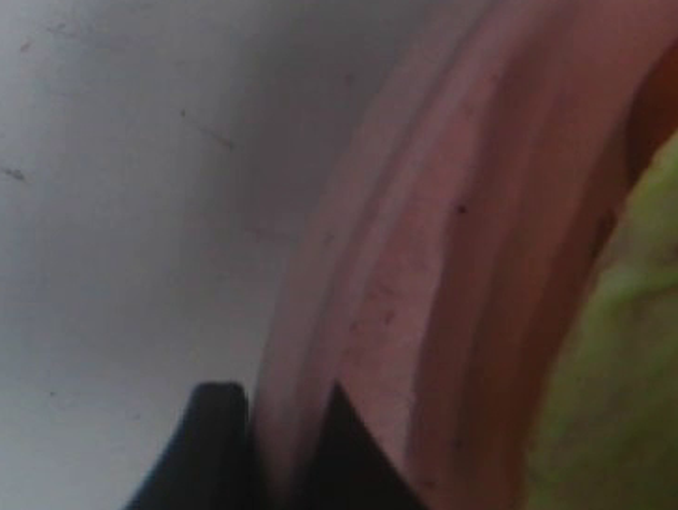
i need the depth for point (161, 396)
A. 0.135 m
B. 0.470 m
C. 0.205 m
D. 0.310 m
C

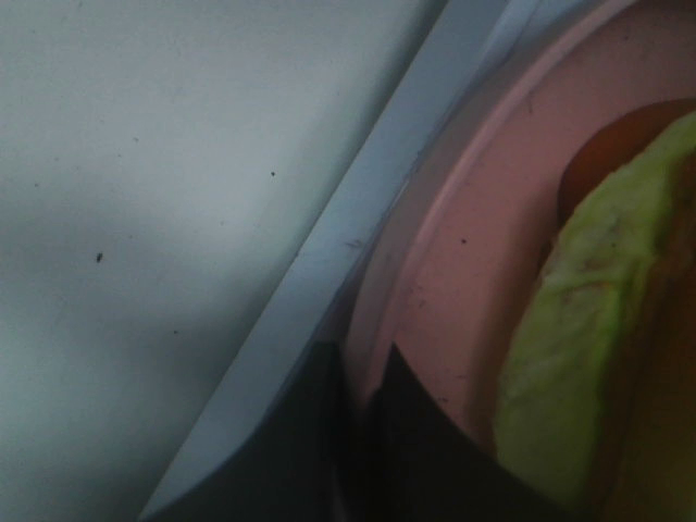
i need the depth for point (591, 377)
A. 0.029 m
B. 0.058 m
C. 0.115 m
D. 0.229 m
C

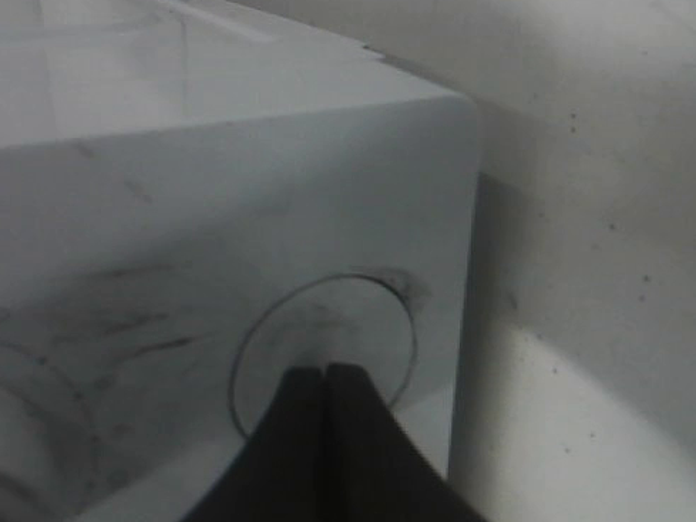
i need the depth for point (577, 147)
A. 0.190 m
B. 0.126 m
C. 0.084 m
B

